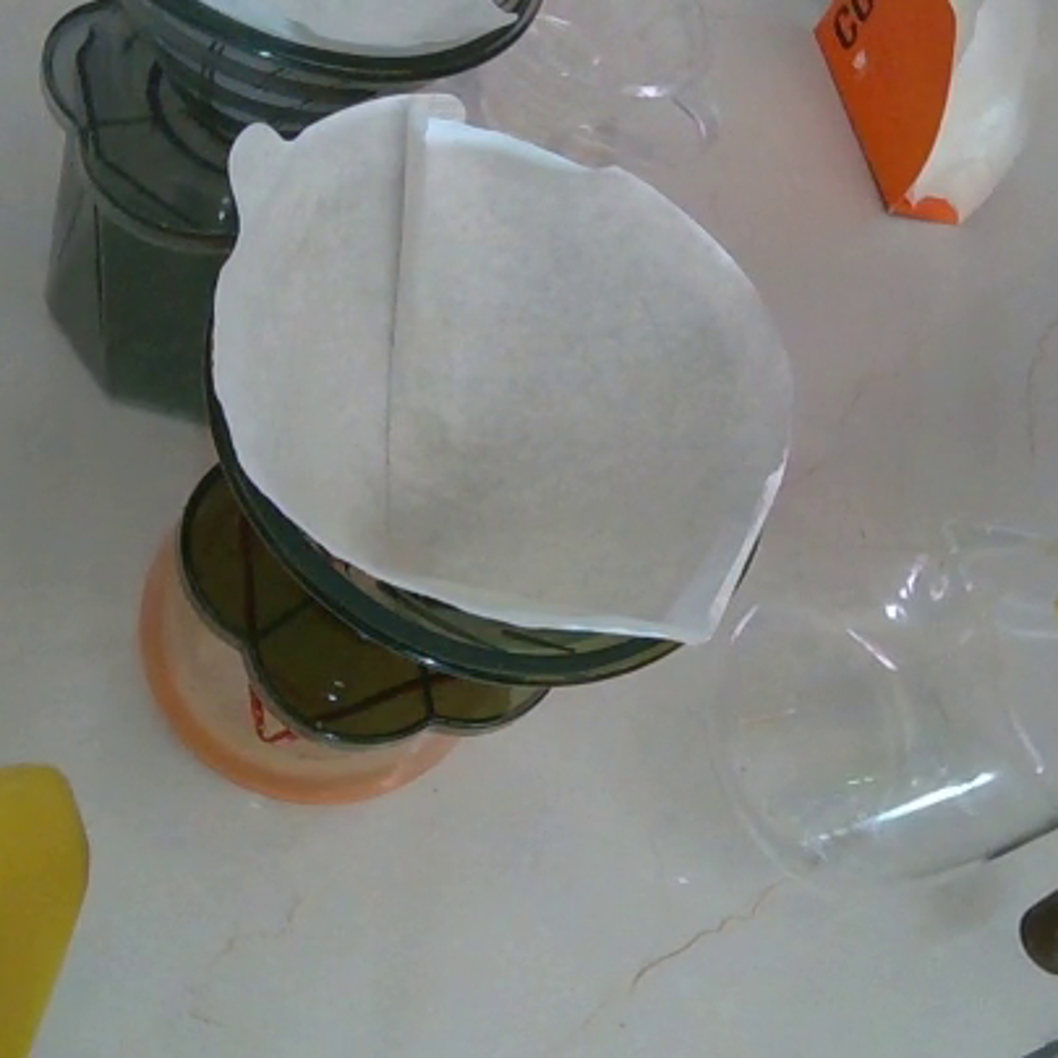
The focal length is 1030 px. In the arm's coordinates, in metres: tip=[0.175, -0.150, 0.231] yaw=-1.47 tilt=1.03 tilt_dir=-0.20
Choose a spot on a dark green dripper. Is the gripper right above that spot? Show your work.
Dark green dripper: pixel (427, 646)
Spot straight below the gripper: (220, 940)
Offset right in the picture: about 0.000 m
Offset up in the picture: about 0.032 m
Picture right, in the arm's axes = (cos(yaw), sin(yaw)) = (cos(-1.47), sin(-1.47)) = (0.101, -0.995)
Picture up, in the arm's axes = (-sin(yaw), cos(yaw)) = (0.995, 0.101)
Move = offset right * picture right + offset up * picture up = 0.000 * (0.101, -0.995) + 0.032 * (0.995, 0.101) = (0.032, 0.003) m
New position = tip + move = (0.175, -0.150) + (0.032, 0.003) = (0.207, -0.147) m
Distance to move = sqrt(0.032^2 + 0.003^2) = 0.032 m
Lined up (within 0.02 m)? 0.032 >= 0.02, so no
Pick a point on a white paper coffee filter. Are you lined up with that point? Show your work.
White paper coffee filter: pixel (495, 385)
Spot straight below the gripper: (220, 940)
Offset right in the picture: about 0.020 m
Offset up in the picture: about 0.099 m
Picture right, in the arm's axes = (cos(yaw), sin(yaw)) = (cos(-1.47), sin(-1.47)) = (0.101, -0.995)
Picture up, in the arm's axes = (-sin(yaw), cos(yaw)) = (0.995, 0.101)
Move = offset right * picture right + offset up * picture up = 0.020 * (0.101, -0.995) + 0.099 * (0.995, 0.101) = (0.101, -0.010) m
New position = tip + move = (0.175, -0.150) + (0.101, -0.010) = (0.276, -0.160) m
Distance to move = sqrt(0.101^2 + (-0.010)^2) = 0.101 m
Lined up (within 0.02 m)? 0.101 >= 0.02, so no
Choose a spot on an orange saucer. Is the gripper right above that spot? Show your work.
Orange saucer: pixel (246, 740)
Spot straight below the gripper: (220, 940)
Offset right in the picture: about -0.001 m
Offset up in the picture: about 0.050 m
Picture right, in the arm's axes = (cos(yaw), sin(yaw)) = (cos(-1.47), sin(-1.47)) = (0.101, -0.995)
Picture up, in the arm's axes = (-sin(yaw), cos(yaw)) = (0.995, 0.101)
Move = offset right * picture right + offset up * picture up = -0.001 * (0.101, -0.995) + 0.050 * (0.995, 0.101) = (0.050, 0.006) m
New position = tip + move = (0.175, -0.150) + (0.050, 0.006) = (0.225, -0.144) m
Distance to move = sqrt(0.050^2 + 0.006^2) = 0.050 m
Lined up (within 0.02 m)? 0.050 >= 0.02, so no
